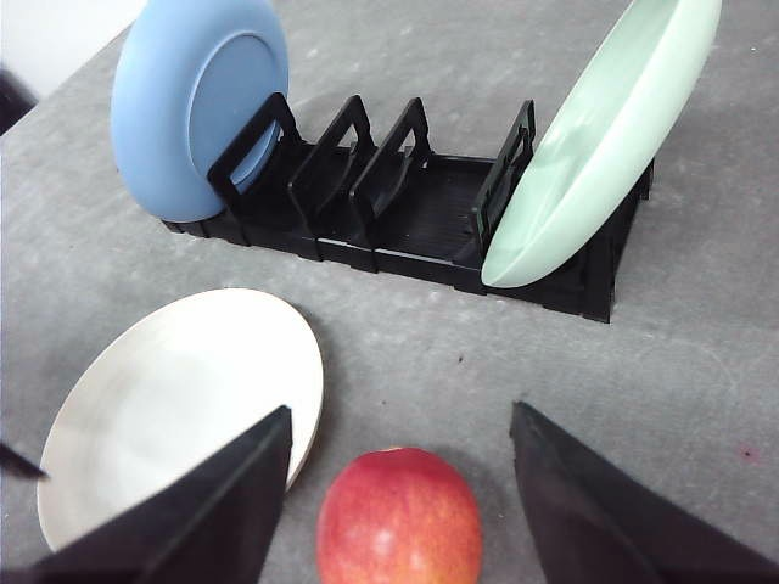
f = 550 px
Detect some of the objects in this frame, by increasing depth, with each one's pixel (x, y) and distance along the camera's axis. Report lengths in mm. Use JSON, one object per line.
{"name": "light green plate", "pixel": [617, 117], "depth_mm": 216}
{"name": "blue plate", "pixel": [190, 74], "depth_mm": 359}
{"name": "white plate", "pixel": [196, 372], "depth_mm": 410}
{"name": "black dish rack", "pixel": [401, 206], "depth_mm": 434}

